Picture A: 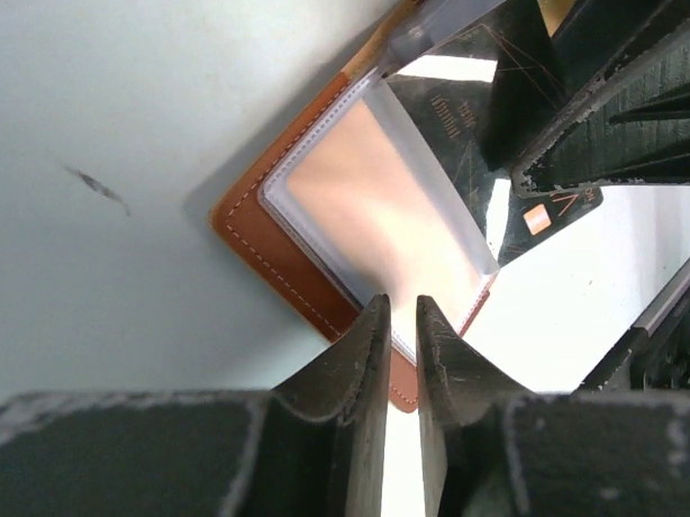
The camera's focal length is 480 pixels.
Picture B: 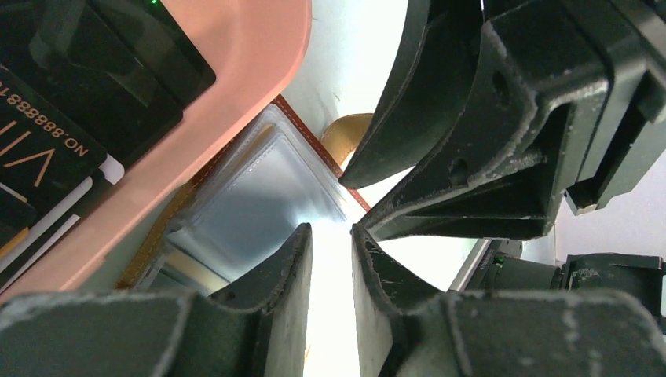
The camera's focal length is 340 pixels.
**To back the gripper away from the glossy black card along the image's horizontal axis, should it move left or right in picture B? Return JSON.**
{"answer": "right"}

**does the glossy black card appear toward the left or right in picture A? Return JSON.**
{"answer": "right"}

